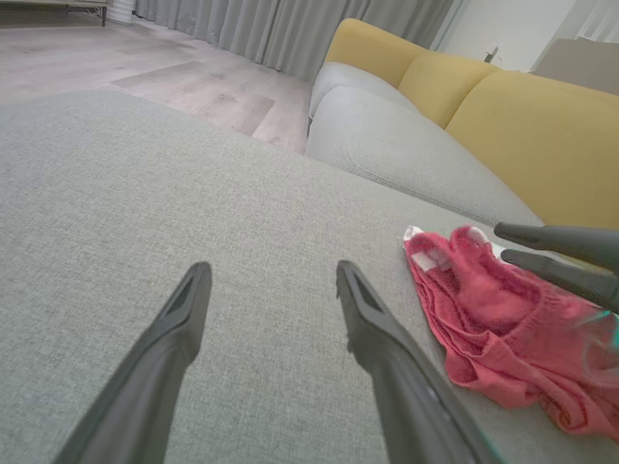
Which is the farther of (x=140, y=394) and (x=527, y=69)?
(x=527, y=69)

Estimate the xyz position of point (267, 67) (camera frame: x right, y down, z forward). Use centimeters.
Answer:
(-43.2, -166.5, 322.8)

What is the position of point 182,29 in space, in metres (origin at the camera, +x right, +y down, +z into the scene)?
(-1.321, -2.111, 3.197)

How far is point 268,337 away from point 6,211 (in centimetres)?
18.8

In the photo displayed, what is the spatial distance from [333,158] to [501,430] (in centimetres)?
61.8

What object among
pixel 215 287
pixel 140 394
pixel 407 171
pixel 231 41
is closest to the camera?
pixel 140 394

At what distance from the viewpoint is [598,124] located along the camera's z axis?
33.30 inches

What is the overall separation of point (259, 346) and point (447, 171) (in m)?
0.70

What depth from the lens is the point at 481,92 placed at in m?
1.44

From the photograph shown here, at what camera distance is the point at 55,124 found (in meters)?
0.29

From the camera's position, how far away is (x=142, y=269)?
185mm

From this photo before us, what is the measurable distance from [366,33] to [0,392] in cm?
291.2

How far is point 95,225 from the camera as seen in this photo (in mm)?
197

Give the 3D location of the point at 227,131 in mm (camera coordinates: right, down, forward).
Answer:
(-113, -140, 432)

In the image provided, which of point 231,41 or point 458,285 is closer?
point 458,285

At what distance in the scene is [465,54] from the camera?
2.47m

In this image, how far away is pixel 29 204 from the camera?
0.19 meters

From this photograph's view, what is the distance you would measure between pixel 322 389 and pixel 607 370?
19.2 cm

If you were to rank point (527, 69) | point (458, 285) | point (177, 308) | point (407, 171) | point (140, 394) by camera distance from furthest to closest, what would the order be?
point (527, 69)
point (407, 171)
point (458, 285)
point (177, 308)
point (140, 394)

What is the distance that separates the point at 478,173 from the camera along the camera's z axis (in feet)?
2.81

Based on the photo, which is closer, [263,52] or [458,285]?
[458,285]

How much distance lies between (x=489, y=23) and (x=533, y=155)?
181.5cm

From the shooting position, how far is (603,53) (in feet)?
4.26
